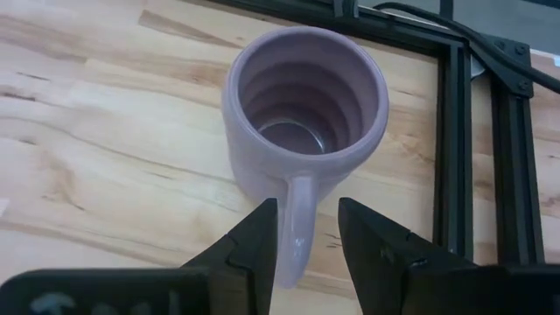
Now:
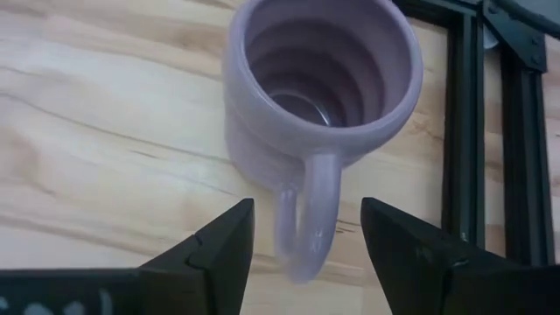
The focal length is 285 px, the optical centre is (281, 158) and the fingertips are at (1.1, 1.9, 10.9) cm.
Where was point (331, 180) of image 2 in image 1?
[308, 198]
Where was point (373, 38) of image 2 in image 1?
[349, 75]
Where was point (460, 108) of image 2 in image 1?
[448, 132]
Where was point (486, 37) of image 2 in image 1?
[473, 65]
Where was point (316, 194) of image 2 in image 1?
[296, 209]
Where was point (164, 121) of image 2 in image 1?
[179, 146]
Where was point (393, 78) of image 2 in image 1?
[367, 108]
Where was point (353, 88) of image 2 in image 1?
[340, 115]
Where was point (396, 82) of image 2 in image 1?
[370, 112]
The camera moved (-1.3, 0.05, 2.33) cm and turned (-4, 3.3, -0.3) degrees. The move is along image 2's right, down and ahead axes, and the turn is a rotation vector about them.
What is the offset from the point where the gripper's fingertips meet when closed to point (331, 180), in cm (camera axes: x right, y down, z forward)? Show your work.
Match in image 1: (308, 198)
Lens distortion: small
Corrected for the turn = (308, 198) rotated by (4, -3.3, 0.3) degrees = (291, 178)
Disparity in x = 291 - 331 = -40 px
Pixels from centre = 291 - 281 = 10 px
Depth = (focal length · move right - pixels from centre · move ahead) / disparity = (285 · (-1.3) - 10 · 2.33) / (-40) = (-370.5 - 23.3) / (-40) = -393.8 / (-40) = 9.8 cm
Right of the camera = (x - centre x) · depth / focal length = (331 - 281) · 9.8 / 285 = 1.7 cm
Down from the camera = (y - centre y) · depth / focal length = (180 - 158) · 9.8 / 285 = 0.8 cm
From the fingertips = (right, down, depth) - fingertips = (1.7, 0.8, 9.8) - (1.1, 1.9, 10.9) = (0.6, -1.1, -1.1) cm
Between the fingers? maybe
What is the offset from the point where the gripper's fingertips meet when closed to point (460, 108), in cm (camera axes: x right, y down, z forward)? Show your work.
Match in image 1: (448, 132)
Lens distortion: small
Corrected for the turn = (448, 132) rotated by (4, -3.3, 0.3) degrees = (428, 114)
Disparity in x = 428 - 460 = -32 px
Pixels from centre = 428 - 281 = 147 px
Depth = (focal length · move right - pixels from centre · move ahead) / disparity = (285 · (-1.3) - 147 · 2.33) / (-32) = (-370.5 - 342.51) / (-32) = -713.01 / (-32) = 22.3 cm
Right of the camera ≈ 14.2 cm
Down from the camera ≈ -4.0 cm
From the fingertips = (right, down, depth) - fingertips = (14.2, -4.0, 22.3) - (1.1, 1.9, 10.9) = (13.1, -5.9, 11.4) cm
Between the fingers? no
